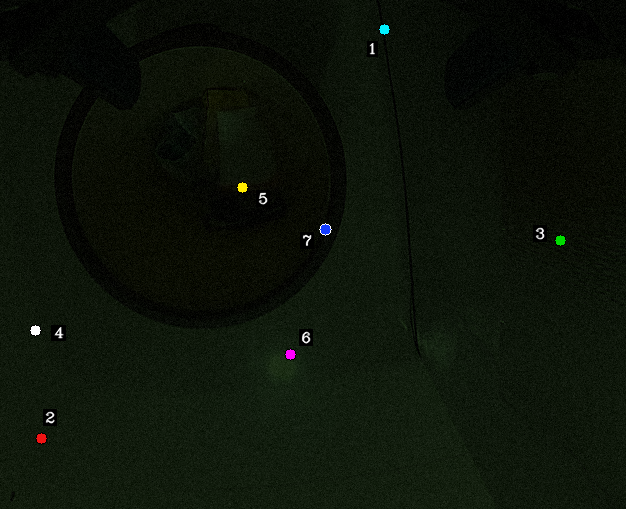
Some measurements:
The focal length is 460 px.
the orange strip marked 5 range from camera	55.8 centimetres
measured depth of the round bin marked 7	37.5 centimetres
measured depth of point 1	56.0 centimetres
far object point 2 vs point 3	Point 2
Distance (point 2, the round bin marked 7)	73.9 centimetres
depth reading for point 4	66.8 centimetres
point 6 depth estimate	68.6 centimetres
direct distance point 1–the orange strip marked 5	28.4 centimetres
